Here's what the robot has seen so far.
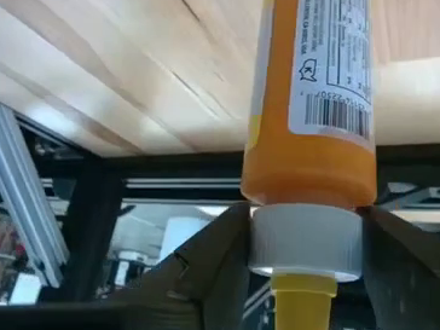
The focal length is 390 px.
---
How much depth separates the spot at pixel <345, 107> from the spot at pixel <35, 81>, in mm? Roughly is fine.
I'd say 139 millimeters.
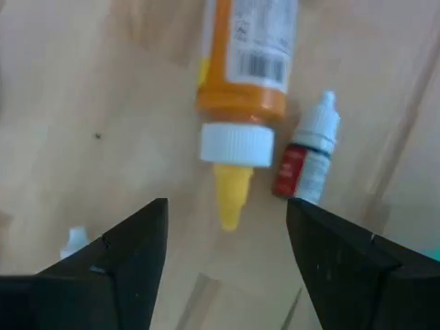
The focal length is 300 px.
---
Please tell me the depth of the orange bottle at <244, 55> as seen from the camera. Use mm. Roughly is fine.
Its depth is about 103 millimeters.
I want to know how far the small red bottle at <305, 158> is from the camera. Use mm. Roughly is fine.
It's 120 millimeters away.
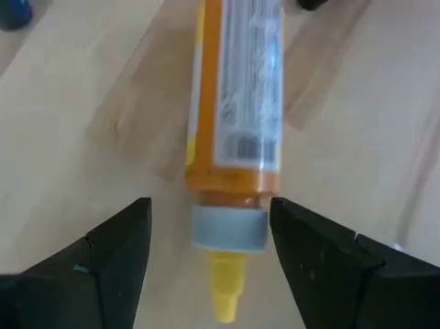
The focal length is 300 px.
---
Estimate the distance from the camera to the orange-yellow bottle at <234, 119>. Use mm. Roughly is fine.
Estimated at 101 millimeters.
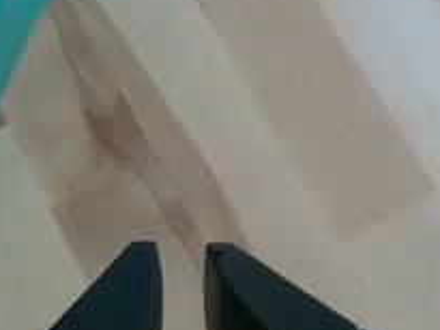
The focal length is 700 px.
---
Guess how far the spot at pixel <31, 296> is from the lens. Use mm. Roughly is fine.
Roughly 238 millimeters from the viewpoint.
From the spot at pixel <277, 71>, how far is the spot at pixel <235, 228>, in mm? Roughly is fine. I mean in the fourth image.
Roughly 65 millimeters in a straight line.
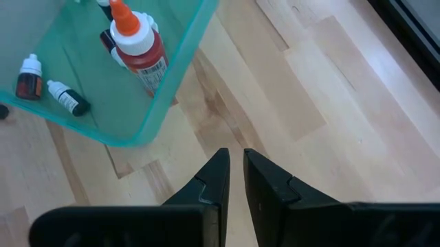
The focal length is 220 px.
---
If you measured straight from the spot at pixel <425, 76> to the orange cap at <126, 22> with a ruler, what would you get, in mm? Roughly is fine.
Somewhere around 325 millimeters.
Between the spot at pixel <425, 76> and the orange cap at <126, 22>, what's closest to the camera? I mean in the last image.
The orange cap at <126, 22>, by the look of it.
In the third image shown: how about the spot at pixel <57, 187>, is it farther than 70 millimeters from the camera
Yes.
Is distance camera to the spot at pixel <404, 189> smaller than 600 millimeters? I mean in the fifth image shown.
Yes.
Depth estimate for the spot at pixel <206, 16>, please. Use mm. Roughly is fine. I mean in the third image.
It's roughly 106 millimeters from the lens.
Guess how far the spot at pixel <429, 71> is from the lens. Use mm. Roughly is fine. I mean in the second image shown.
Somewhere near 140 millimeters.
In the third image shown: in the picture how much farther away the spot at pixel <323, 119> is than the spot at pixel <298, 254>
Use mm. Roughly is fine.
Roughly 47 millimeters.
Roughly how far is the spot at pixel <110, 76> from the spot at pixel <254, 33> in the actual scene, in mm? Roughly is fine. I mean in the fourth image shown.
That's roughly 60 millimeters.
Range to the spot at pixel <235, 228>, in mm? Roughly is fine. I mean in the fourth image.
I'd estimate 258 millimeters.
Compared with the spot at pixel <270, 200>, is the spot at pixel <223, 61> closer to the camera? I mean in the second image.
Yes.
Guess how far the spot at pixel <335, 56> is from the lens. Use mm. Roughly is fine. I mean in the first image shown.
Maybe 95 millimeters.
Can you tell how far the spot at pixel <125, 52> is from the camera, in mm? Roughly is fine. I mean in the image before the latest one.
I'd say 271 millimeters.
